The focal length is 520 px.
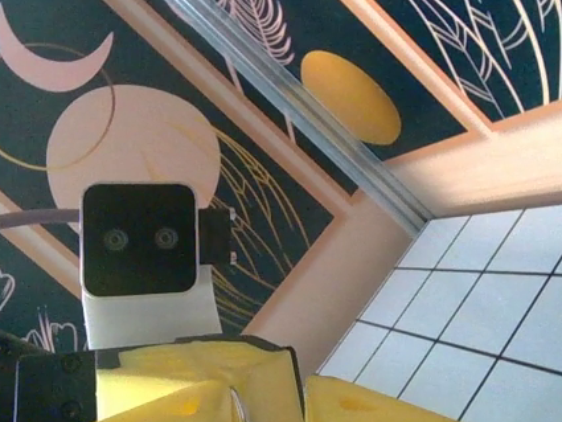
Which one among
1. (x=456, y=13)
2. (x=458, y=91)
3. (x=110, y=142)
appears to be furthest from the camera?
(x=110, y=142)

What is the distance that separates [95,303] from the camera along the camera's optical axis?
179mm

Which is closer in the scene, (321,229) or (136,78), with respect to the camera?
(136,78)

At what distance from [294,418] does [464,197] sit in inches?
27.45

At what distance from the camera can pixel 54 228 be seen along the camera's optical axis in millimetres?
723

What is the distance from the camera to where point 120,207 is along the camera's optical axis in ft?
0.606

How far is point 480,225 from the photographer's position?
0.700 metres

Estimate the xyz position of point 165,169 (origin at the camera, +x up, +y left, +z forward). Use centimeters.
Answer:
(6.2, 17.3, 77.8)

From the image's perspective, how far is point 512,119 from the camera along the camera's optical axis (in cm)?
57.8

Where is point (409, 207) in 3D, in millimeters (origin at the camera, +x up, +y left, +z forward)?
(7, -209, 864)

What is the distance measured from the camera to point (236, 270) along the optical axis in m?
0.797

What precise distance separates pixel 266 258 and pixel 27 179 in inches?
14.45

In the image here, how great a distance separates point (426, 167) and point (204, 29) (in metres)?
0.396

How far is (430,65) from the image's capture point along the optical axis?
23.38 inches

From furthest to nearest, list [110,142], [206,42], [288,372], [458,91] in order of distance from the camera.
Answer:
[206,42] > [110,142] > [458,91] > [288,372]

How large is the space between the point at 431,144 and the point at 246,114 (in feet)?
0.937

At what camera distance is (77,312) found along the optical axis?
72.2cm

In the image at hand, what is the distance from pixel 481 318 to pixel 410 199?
0.330m

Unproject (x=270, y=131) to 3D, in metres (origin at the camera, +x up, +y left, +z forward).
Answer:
(0.126, 0.017, 0.831)

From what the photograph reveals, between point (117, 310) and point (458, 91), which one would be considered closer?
point (117, 310)

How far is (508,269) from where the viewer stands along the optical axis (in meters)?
0.583

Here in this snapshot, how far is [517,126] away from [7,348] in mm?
539

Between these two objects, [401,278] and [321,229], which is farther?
[321,229]
